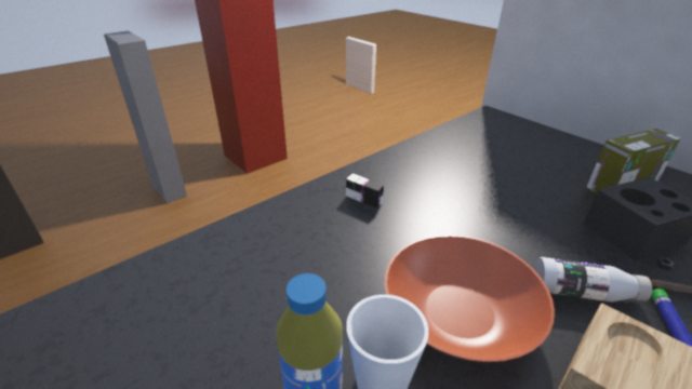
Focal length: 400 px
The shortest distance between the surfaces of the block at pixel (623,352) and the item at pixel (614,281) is 0.04 m.
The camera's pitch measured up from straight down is 55°.
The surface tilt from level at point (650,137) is 0°.
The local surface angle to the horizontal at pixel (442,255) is 46°.
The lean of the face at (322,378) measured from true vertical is 0°.
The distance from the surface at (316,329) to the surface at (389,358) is 0.15 m.
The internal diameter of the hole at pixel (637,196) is 0.05 m.
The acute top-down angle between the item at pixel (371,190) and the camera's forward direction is 54°.
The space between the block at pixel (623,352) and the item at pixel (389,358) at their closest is 0.14 m.
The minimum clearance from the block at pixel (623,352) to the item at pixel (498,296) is 0.03 m.
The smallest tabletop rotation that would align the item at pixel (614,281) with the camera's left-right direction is 11°.
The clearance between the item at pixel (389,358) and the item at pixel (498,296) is 0.01 m.
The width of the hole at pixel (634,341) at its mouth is 0.05 m.
